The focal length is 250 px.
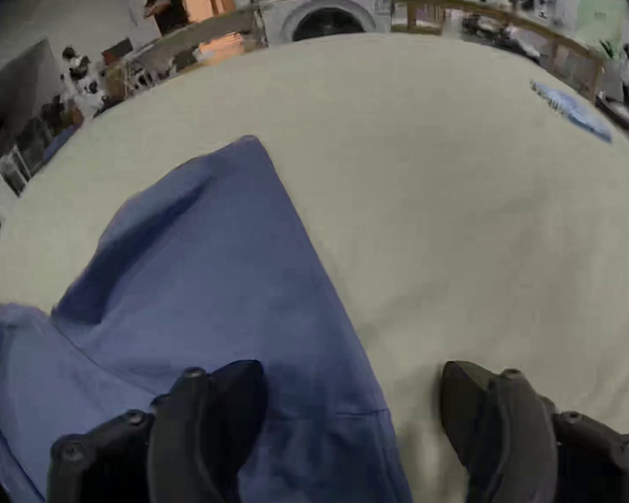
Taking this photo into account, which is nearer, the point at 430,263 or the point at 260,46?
the point at 430,263

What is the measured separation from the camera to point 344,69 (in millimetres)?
295

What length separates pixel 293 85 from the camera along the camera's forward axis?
0.28 metres

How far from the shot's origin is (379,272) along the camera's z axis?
118mm

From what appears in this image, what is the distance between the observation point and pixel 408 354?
96 millimetres

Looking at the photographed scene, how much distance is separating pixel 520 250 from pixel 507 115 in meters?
0.20

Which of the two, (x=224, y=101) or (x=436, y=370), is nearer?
(x=436, y=370)

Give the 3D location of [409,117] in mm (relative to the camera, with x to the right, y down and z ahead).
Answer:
(84, -126, 196)

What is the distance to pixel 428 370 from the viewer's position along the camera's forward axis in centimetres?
9.1

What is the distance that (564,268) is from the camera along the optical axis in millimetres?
97

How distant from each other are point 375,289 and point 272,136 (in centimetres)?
16.2

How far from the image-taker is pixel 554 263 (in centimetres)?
10.0

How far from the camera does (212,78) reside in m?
0.38

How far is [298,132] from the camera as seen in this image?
0.20 metres

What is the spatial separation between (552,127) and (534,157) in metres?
0.12

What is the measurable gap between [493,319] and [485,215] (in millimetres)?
68

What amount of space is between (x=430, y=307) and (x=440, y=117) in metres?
0.19

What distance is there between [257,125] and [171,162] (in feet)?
0.30

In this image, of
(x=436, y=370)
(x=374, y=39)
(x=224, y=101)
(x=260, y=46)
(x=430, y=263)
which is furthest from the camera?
(x=260, y=46)

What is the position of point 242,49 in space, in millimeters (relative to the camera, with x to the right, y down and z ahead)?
(-506, -1252, 1188)

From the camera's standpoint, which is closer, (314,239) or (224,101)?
(314,239)

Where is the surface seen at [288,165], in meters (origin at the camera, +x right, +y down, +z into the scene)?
(-0.020, -0.063, 0.174)

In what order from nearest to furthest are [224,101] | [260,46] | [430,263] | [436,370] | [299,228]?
[436,370], [430,263], [299,228], [224,101], [260,46]
